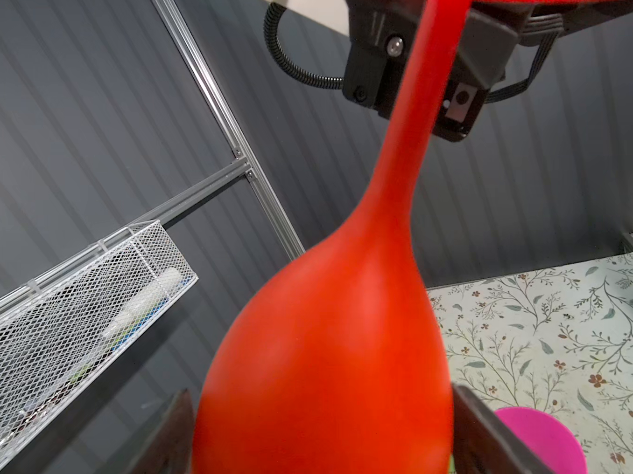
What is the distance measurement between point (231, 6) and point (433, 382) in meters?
0.820

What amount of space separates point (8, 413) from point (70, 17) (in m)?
0.588

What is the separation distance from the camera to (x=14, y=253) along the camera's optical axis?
1.399 ft

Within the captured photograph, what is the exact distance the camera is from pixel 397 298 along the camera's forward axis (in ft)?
0.236

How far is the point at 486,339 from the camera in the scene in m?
0.579

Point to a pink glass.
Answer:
(545, 444)

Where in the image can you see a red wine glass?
(327, 372)

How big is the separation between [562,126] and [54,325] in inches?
33.22

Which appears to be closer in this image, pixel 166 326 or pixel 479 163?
pixel 166 326

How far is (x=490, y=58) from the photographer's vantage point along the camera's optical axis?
111 millimetres

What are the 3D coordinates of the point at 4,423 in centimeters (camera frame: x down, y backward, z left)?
(17.5, -32.5, 31.4)

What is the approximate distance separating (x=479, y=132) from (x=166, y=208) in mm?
641

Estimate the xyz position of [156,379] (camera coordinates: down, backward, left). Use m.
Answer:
(0.226, -0.545, 0.271)

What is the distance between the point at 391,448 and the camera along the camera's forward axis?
0.069 metres

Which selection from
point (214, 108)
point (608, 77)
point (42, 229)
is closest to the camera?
point (42, 229)

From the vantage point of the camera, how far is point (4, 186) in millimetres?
430

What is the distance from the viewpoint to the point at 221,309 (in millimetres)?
690

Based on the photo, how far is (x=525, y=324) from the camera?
22.13 inches

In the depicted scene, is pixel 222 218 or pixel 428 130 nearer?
pixel 428 130
